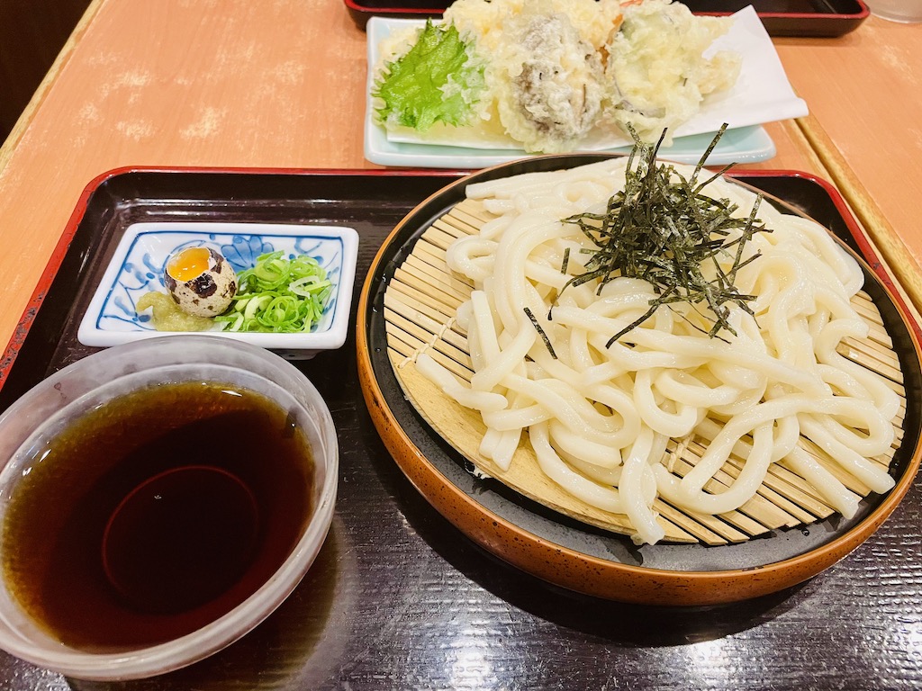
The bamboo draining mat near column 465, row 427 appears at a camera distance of 10.2 inches.
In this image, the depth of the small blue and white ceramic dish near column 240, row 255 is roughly 13.3 inches.
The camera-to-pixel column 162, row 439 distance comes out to 10.4 inches.
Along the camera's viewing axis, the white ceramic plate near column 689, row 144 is 17.0 inches out.
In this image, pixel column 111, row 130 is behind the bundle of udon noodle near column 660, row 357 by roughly 6.7 inches.
